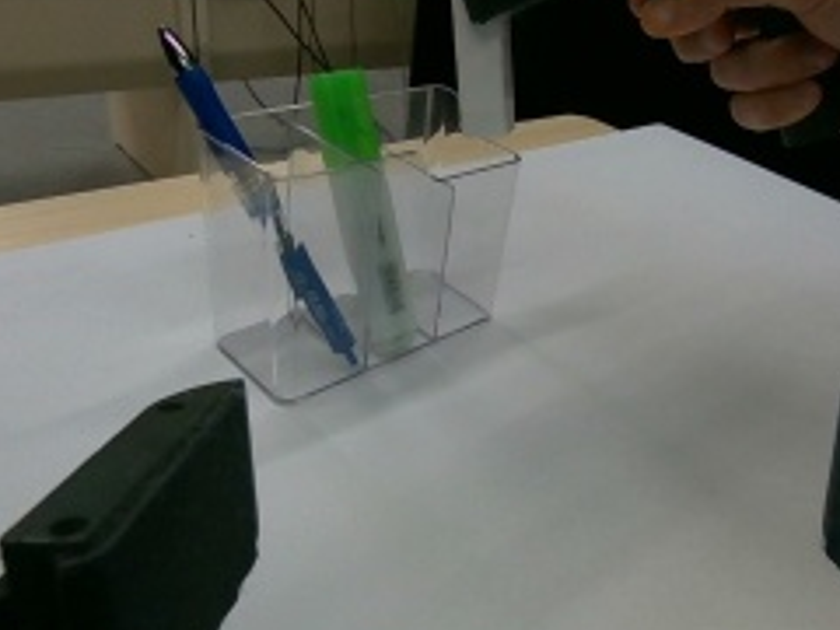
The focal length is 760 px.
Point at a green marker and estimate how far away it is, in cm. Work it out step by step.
Location: (341, 92)
Endpoints: (336, 71), (394, 355)
Apparent span = √((394 - 336)² + (355 - 71)²) = 290 px
Physical span ≈ 12.2 cm
Distance from the camera = focal length · physical span / apparent span = 760 · 12.2 / 290 = 32.0 cm
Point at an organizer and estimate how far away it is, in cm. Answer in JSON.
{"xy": [299, 197], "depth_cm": 26.4}
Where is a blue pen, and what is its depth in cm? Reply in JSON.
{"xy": [190, 78], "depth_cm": 27.2}
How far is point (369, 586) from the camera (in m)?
0.249
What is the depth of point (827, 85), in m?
0.272
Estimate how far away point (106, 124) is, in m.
2.164
